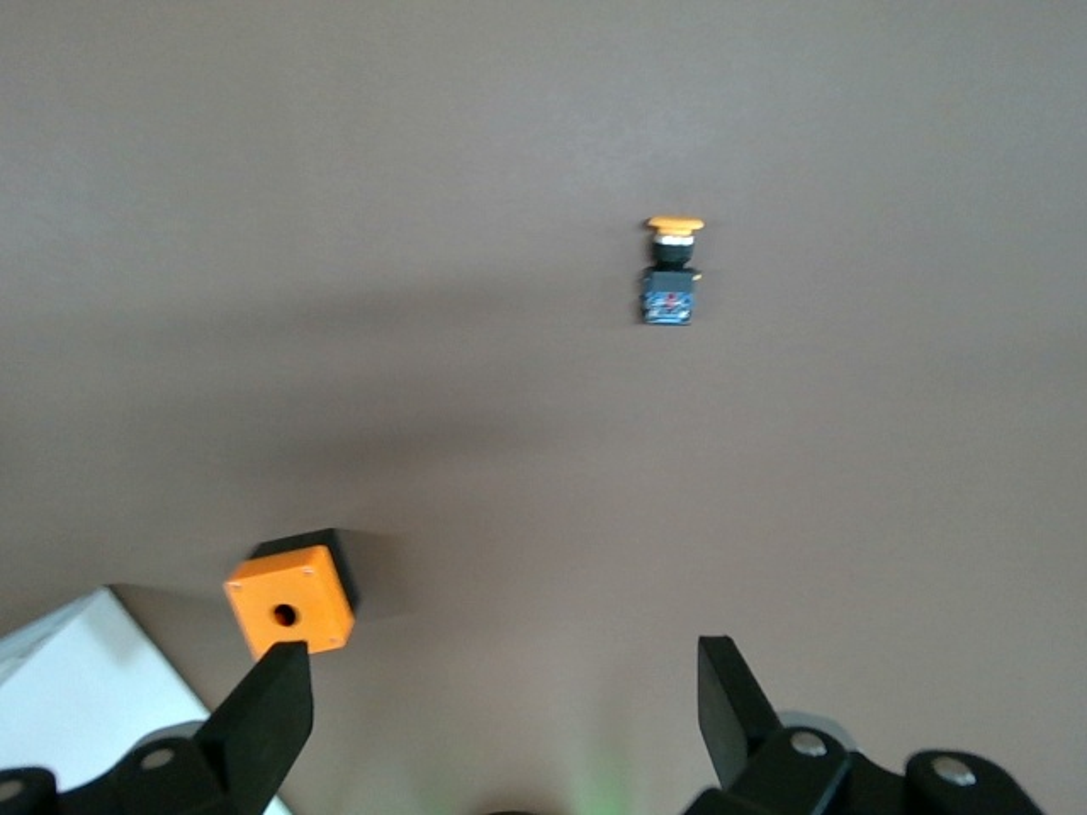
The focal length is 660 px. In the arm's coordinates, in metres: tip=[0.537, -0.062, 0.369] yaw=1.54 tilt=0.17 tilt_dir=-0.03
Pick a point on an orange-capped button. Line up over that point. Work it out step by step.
Orange-capped button: at (670, 272)
Where the gripper would land: (527, 354)
Offset right in the image ≈ 0.105 m
Offset up in the image ≈ 0.065 m
Image right, in the arm's axes = (cos(yaw), sin(yaw)) = (cos(1.54), sin(1.54)) = (0.031, 1.000)
Image up, in the arm's axes = (-sin(yaw), cos(yaw)) = (-1.000, 0.031)
Move = offset right * image right + offset up * image up = 0.105 * (0.031, 1.000) + 0.065 * (-1.000, 0.031) = (-0.062, 0.107) m
Target = tip + move = (0.537, -0.062) + (-0.062, 0.107) = (0.475, 0.045) m
Length of the move = sqrt((-0.062)^2 + 0.107^2) = 0.124 m
Lined up before the move (within 0.02 m)? 0.124 >= 0.02, so no
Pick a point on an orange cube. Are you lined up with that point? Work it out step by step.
Orange cube: at (292, 603)
Where the gripper would land: (527, 354)
Offset right in the image ≈ -0.187 m
Offset up in the image ≈ -0.182 m
Image right, in the arm's axes = (cos(yaw), sin(yaw)) = (cos(1.54), sin(1.54)) = (0.031, 1.000)
Image up, in the arm's axes = (-sin(yaw), cos(yaw)) = (-1.000, 0.031)
Move = offset right * image right + offset up * image up = -0.187 * (0.031, 1.000) + (-0.182) * (-1.000, 0.031) = (0.176, -0.193) m
Target = tip + move = (0.537, -0.062) + (0.176, -0.193) = (0.713, -0.255) m
Length of the move = sqrt(0.176^2 + (-0.193)^2) = 0.261 m
Lined up (within 0.02 m)? 0.261 >= 0.02, so no
